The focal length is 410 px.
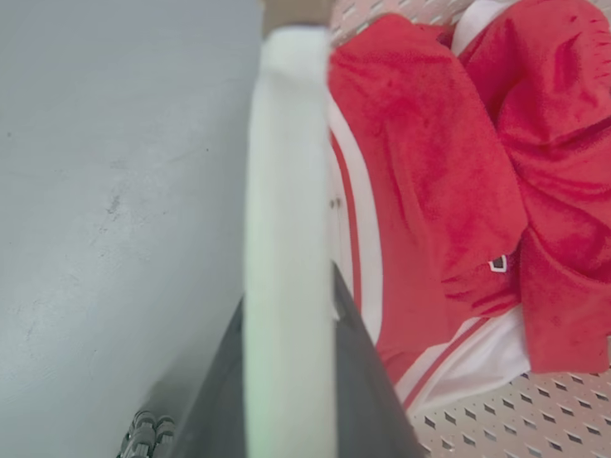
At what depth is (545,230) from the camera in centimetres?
25.4

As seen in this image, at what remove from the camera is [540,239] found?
0.255 meters

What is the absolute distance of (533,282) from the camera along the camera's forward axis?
0.841 feet

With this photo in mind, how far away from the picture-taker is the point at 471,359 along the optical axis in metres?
0.263

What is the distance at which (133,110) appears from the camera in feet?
1.080

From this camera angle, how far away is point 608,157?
23.8 cm

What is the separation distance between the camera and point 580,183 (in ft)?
0.794

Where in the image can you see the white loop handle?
(286,165)

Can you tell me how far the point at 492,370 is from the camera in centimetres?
26.0

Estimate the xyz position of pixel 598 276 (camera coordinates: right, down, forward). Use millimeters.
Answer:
(180, 29, 243)

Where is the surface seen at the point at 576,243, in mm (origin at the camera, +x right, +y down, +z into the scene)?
(169, 9, 249)
